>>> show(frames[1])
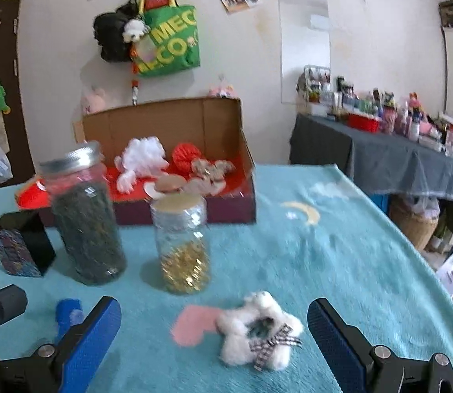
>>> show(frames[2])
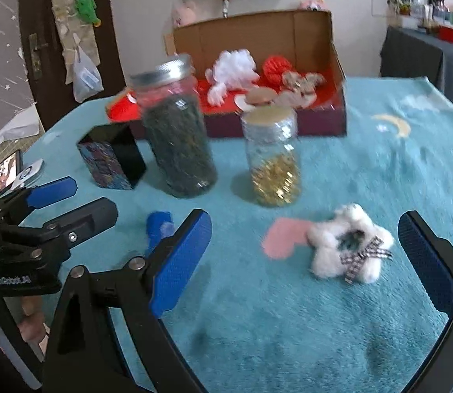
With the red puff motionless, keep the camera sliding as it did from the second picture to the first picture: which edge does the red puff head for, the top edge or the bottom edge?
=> the bottom edge
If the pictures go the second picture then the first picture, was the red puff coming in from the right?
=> yes
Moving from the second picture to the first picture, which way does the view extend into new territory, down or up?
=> up
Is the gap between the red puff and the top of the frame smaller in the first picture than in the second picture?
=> no
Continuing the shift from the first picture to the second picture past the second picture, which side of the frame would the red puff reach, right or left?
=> right
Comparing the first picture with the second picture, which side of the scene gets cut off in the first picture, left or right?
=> left
